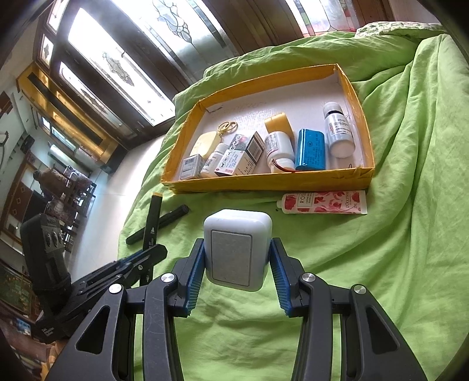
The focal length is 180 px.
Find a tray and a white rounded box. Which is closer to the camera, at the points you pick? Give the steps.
Tray: pixel (263, 180), depth ≈ 19.9 cm
White rounded box: pixel (237, 225), depth ≈ 9.6 cm
Compare the depths: 9.6 < 19.9
Closer: white rounded box
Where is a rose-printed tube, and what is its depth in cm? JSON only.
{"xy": [322, 202], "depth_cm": 17.3}
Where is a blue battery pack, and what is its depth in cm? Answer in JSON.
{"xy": [310, 149], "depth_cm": 19.4}
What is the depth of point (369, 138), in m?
0.14
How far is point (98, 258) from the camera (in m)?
1.43
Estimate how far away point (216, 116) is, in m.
0.37
